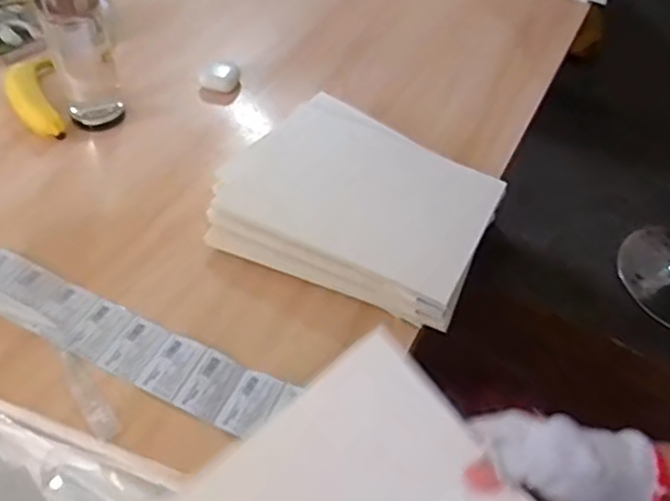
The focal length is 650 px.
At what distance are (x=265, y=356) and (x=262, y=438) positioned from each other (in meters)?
0.16

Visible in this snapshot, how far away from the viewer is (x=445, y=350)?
1.17 meters

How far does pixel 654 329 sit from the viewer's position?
1655 mm

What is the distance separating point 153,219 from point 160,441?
0.25 m

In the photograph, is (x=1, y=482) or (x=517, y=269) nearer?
(x=1, y=482)

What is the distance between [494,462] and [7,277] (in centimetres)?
49.1

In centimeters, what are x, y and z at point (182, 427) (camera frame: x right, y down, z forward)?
(-13.0, 15.0, 56.7)

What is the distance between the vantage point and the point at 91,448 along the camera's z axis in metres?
0.55

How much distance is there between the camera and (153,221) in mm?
704

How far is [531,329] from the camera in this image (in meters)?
1.09

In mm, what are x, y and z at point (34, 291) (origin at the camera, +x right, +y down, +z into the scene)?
(-289, 38, 636)

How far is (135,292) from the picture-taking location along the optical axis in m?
0.65

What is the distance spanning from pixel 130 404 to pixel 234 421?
3.62 inches

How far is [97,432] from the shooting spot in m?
0.56

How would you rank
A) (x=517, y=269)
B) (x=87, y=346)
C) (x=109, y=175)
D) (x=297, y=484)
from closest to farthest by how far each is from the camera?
(x=297, y=484), (x=87, y=346), (x=109, y=175), (x=517, y=269)

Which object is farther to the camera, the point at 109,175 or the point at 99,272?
the point at 109,175

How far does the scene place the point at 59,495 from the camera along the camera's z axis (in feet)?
1.68

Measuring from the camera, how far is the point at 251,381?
587mm

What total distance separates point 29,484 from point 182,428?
0.390ft

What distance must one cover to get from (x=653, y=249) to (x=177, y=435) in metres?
1.63

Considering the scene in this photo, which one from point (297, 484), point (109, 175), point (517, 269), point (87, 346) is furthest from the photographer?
point (517, 269)

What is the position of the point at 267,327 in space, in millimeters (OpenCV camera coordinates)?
(-65, 74, 639)

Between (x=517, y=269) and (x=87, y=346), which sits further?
(x=517, y=269)
